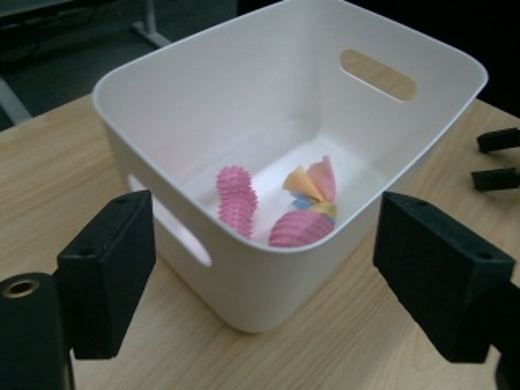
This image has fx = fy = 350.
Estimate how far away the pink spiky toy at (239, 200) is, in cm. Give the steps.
True span ≈ 3.2 cm
Endpoints: (220, 202), (256, 200)
Span in pixels = √((256 - 220)² + (202 - 200)²) = 36 px
Distance from the camera = focal length × true span / span in pixels = 350 × 3.2 / 36 = 31.1 cm
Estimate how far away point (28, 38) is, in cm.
165.7
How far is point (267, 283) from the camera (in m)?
0.188
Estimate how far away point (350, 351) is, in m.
0.274
